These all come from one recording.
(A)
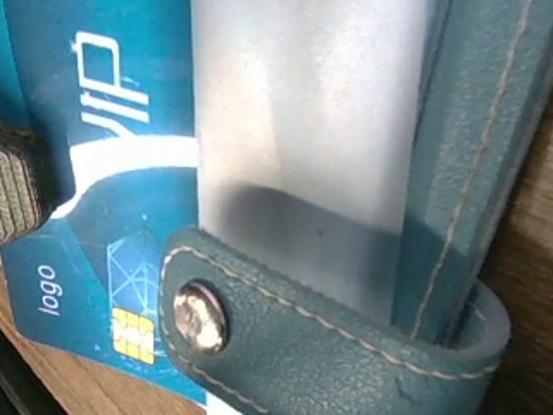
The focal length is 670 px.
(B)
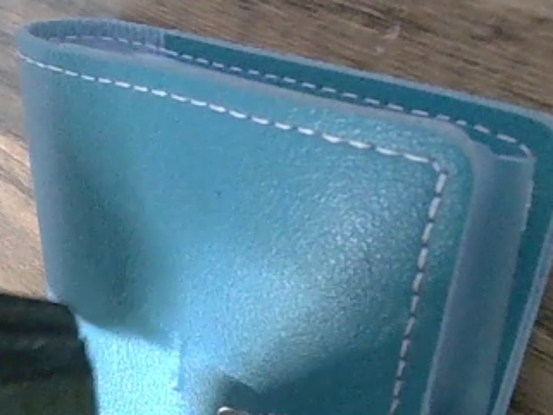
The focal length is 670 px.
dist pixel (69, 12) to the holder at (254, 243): 2 inches
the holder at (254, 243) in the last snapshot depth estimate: 3 inches
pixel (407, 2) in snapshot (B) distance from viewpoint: 3 inches
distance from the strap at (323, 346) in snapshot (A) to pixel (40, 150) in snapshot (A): 2 inches
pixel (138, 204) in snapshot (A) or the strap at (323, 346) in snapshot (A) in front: the strap at (323, 346) in snapshot (A)
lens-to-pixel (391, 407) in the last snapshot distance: 3 inches
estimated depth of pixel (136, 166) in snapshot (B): 4 inches
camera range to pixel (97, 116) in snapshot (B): 4 inches
